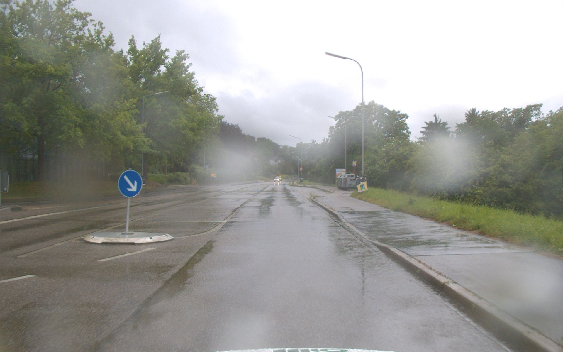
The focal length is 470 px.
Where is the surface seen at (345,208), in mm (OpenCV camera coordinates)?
(2356, 1353, 18891)

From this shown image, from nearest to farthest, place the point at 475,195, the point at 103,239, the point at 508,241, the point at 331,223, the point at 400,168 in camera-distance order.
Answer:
1. the point at 508,241
2. the point at 103,239
3. the point at 331,223
4. the point at 475,195
5. the point at 400,168

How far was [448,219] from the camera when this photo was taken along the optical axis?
13.1 m

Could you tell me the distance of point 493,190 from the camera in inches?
1054

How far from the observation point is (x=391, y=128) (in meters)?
68.8

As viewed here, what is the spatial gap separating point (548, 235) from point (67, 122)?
24860mm

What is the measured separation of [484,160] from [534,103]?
4140 centimetres

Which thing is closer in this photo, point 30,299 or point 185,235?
point 30,299

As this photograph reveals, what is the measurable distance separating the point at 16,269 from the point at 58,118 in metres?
21.1

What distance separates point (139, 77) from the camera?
50.1 m

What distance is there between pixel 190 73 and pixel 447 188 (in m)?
32.4

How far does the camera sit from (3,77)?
997 inches

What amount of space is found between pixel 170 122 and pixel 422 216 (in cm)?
3833

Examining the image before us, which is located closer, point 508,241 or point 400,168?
point 508,241

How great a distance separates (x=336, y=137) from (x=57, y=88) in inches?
1825

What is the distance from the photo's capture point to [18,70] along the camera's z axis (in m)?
29.2

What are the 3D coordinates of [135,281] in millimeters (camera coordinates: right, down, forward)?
(-2135, 1463, 6703)

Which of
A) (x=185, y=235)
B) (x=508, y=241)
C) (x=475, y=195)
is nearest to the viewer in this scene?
(x=508, y=241)

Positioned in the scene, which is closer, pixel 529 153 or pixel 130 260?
pixel 130 260

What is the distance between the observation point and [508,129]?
6617 centimetres

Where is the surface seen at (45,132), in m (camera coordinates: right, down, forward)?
(-15.82, -2.52, 31.10)

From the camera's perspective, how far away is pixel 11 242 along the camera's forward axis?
33.1 ft

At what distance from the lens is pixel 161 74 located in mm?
52094
